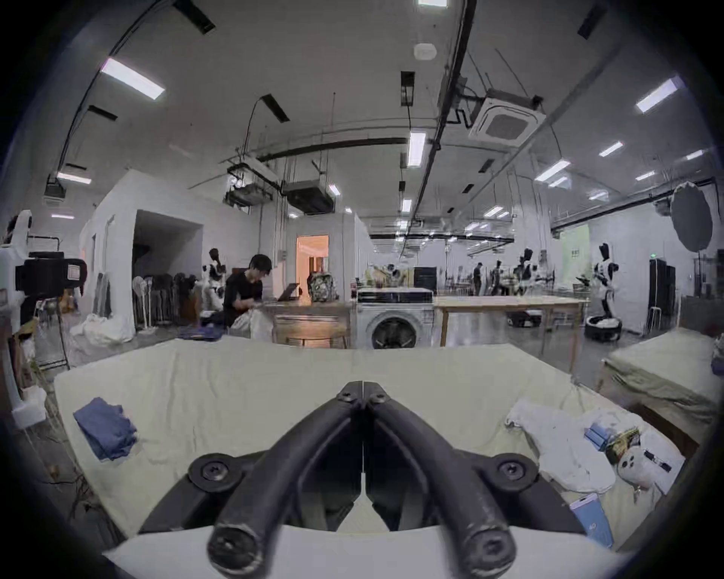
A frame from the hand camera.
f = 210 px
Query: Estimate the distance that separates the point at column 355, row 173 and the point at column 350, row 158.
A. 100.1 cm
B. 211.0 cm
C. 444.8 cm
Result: A. 100.1 cm
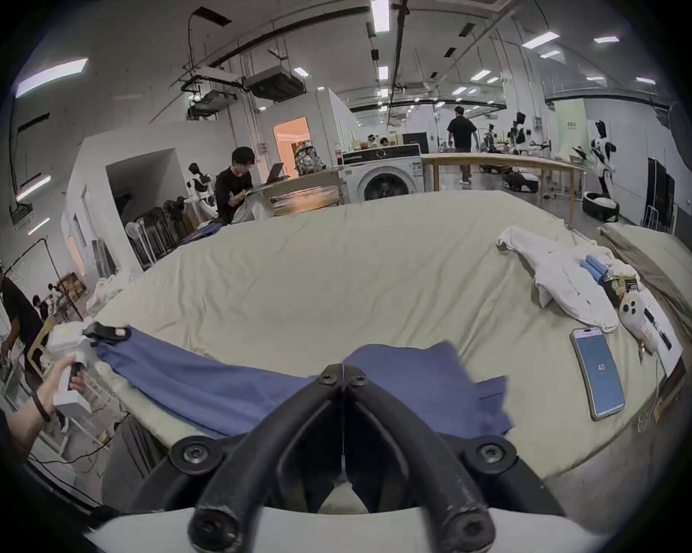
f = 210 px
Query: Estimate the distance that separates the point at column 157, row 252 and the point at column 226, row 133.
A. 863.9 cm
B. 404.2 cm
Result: B. 404.2 cm
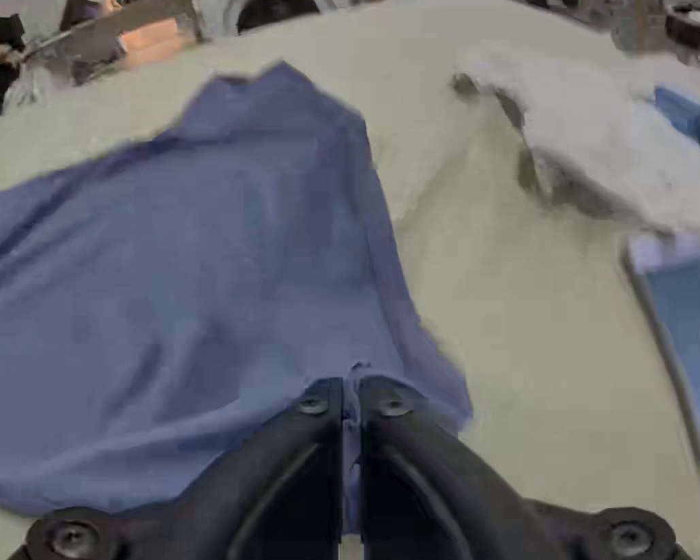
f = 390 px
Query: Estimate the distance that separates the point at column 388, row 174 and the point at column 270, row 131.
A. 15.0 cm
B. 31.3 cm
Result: A. 15.0 cm
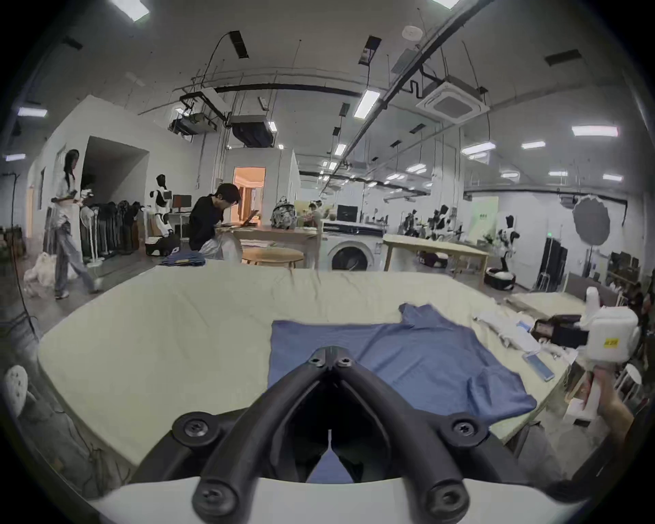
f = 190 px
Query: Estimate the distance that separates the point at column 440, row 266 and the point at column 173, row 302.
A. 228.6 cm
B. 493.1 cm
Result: B. 493.1 cm
